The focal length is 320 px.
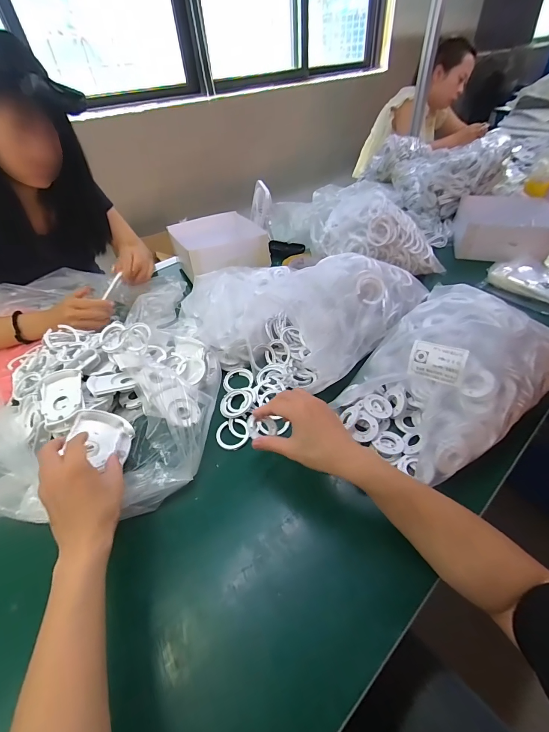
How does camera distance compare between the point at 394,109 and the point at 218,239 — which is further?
the point at 394,109

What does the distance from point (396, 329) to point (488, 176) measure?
2.199ft

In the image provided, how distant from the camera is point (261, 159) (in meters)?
1.956

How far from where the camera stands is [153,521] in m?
0.423

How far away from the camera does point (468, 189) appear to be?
0.880 meters

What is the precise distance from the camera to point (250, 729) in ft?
0.939

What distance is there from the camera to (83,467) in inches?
14.22

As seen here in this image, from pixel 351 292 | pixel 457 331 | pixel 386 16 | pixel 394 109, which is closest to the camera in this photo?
pixel 457 331

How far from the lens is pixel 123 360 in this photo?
0.548 meters

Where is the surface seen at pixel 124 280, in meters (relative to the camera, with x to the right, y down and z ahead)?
(-0.309, -0.176, 0.669)

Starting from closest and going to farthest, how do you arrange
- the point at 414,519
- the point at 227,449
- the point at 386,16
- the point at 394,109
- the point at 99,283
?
the point at 414,519 < the point at 227,449 < the point at 99,283 < the point at 394,109 < the point at 386,16

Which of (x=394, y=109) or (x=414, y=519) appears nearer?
(x=414, y=519)

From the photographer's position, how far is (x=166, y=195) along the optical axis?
79.38 inches

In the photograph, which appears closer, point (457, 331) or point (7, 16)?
point (457, 331)

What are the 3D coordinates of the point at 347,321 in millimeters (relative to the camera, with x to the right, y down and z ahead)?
(119, -72, 531)

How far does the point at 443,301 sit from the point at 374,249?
0.266 m

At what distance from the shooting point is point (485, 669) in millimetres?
410

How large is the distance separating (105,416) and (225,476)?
188mm

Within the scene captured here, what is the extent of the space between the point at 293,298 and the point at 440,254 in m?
0.623

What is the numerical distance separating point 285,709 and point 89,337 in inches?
23.57

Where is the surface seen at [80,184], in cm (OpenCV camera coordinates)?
(-44.8, -42.0, 75.0)

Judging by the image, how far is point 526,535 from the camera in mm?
1156

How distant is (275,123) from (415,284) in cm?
177.6
